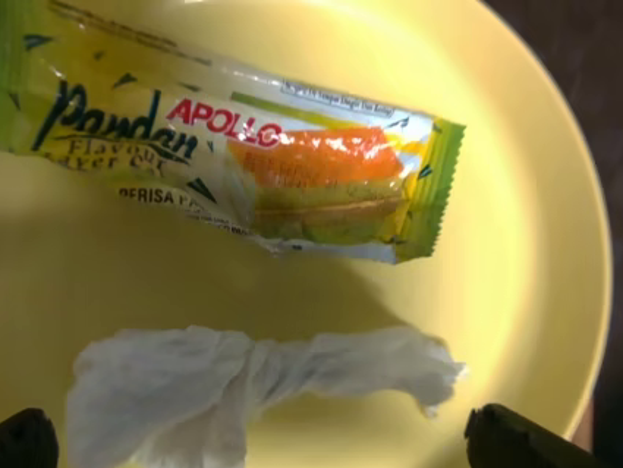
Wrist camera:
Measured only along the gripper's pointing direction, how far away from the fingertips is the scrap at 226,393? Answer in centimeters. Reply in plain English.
Depth-wise, along the approach, the scrap at 226,393 lies in front of the fingers by 2.1 centimeters.
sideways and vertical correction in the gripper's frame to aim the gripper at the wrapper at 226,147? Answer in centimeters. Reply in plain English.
The in-plane displacement from the gripper axis to the wrapper at 226,147 amounts to 0.8 centimeters left and 4.2 centimeters up.
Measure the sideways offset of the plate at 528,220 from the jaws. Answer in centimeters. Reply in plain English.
To line the gripper up with the plate at 528,220, it needs to move 8.3 centimeters right.
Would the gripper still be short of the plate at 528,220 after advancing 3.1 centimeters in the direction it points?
yes
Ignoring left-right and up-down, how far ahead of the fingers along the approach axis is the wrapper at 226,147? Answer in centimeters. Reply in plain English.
The fingertips would draw even with the wrapper at 226,147 after a forward move of 6.7 centimeters.
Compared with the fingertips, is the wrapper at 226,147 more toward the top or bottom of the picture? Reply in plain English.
The wrapper at 226,147 is closer to the top edge than the fingertips.
